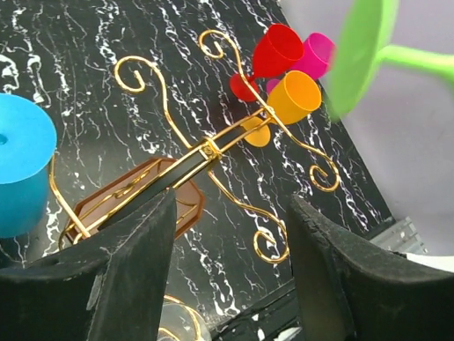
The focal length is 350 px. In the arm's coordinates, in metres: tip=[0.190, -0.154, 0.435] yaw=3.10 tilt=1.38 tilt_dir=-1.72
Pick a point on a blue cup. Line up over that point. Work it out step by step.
Blue cup: at (6, 133)
Spot straight below the gripper: (84, 293)
Error right in the image ≈ -0.111 m
Error up in the image ≈ 0.082 m
Image right, in the arm's axes = (cos(yaw), sin(yaw)) = (cos(3.10), sin(3.10)) = (-0.999, 0.042)
Image up, in the arm's axes = (-sin(yaw), cos(yaw)) = (-0.042, -0.999)
Move = error right · image right + error up · image up = -0.111 · (-0.999, 0.042) + 0.082 · (-0.042, -0.999) = (0.107, -0.087) m
Goal = tip + move = (0.190, -0.154) + (0.107, -0.087) = (0.297, -0.241) m
Length of the move = √(0.107² + (-0.087)²) = 0.138 m
Already lined up (within 0.02 m)? 0.138 ≥ 0.02, so no
